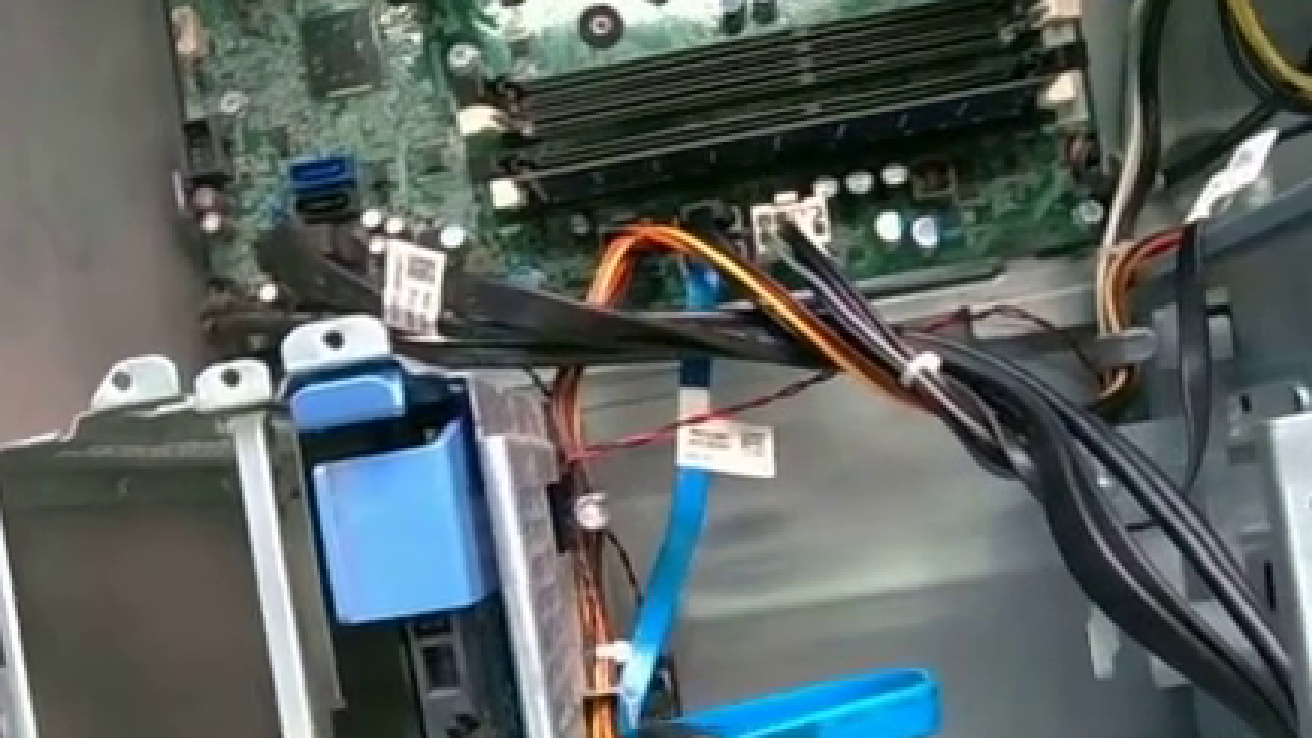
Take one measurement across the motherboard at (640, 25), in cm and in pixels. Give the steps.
Actual span ≈ 24.1 cm
Opposite edges: (173, 25), (1077, 25)
Span in pixels = 1077 - 173 = 904 px
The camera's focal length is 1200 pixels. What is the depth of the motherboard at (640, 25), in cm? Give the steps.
Distance = focal length × actual span / span in pixels = 1200 × 24.1 / 904 = 32.0 cm
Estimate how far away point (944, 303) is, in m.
0.325
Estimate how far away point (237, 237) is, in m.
0.332
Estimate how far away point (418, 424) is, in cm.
19.7
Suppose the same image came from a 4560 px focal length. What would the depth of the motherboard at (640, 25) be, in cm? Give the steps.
Distance = focal length × actual span / span in pixels = 4560 × 24.1 / 904 = 121.6 cm
